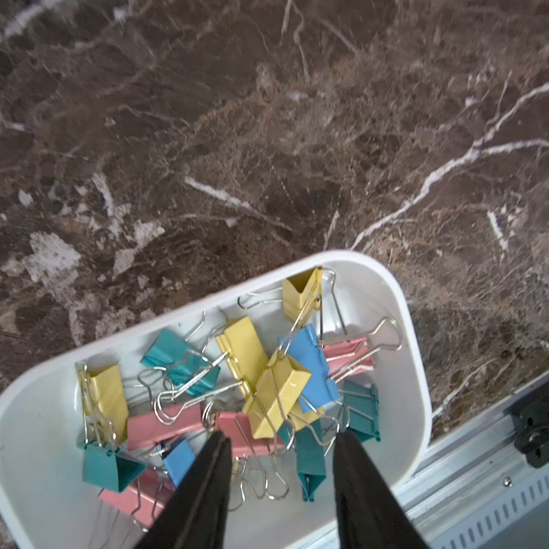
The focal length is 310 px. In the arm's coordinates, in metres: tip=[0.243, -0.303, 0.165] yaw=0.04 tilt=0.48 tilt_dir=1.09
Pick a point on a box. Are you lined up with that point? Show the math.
Box: at (34, 427)
Going straight down, the gripper lands at: (238, 339)
Gap right in the picture ≈ -0.120 m
Gap up in the picture ≈ -0.038 m
Picture right, in the arm's axes = (cos(yaw), sin(yaw)) = (cos(0.04), sin(0.04)) = (0.999, 0.040)
Picture up, in the arm's axes = (-sin(yaw), cos(yaw)) = (-0.040, 0.999)
Move = gap right × picture right + gap up × picture up = -0.120 × (0.999, 0.040) + (-0.038) × (-0.040, 0.999) = (-0.118, -0.043) m
New position = tip + move = (0.243, -0.303) + (-0.118, -0.043) = (0.125, -0.346) m
Distance to move = √((-0.118)² + (-0.043)²) = 0.126 m
Lined up (within 0.02 m)? 0.126 ≥ 0.02, so no
